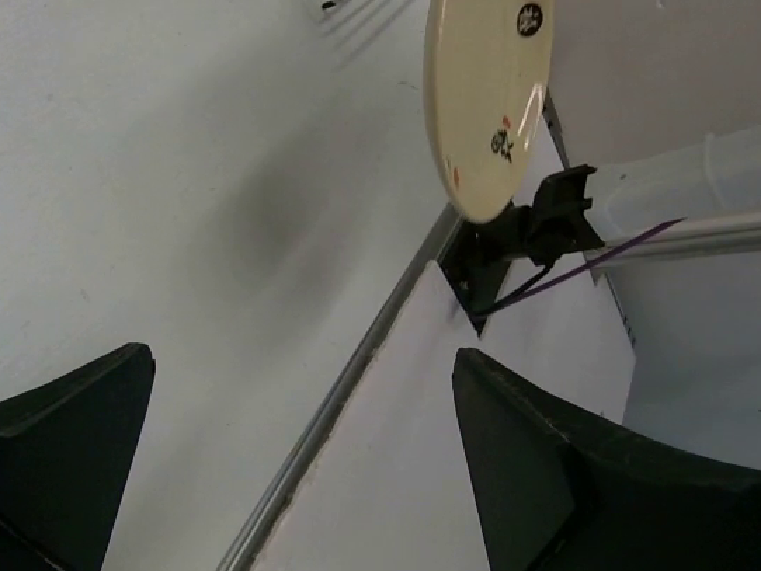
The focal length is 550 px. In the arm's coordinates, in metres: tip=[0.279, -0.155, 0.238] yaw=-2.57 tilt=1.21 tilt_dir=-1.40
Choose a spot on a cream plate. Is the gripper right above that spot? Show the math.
Cream plate: pixel (490, 25)
Going straight down, the gripper lands at: (25, 367)
Gap right in the image ≈ 0.149 m
Gap up in the image ≈ 0.178 m
Image right, in the arm's axes = (cos(yaw), sin(yaw)) = (cos(-2.57), sin(-2.57)) = (-0.841, -0.541)
Image up, in the arm's axes = (-sin(yaw), cos(yaw)) = (0.541, -0.841)
Move = gap right × image right + gap up × image up = 0.149 × (-0.841, -0.541) + 0.178 × (0.541, -0.841) = (-0.029, -0.230) m
Goal = tip + move = (0.279, -0.155) + (-0.029, -0.230) = (0.250, -0.385) m
Length of the move = √((-0.029)² + (-0.230)²) = 0.232 m
Lined up (within 0.02 m)? 0.232 ≥ 0.02, so no
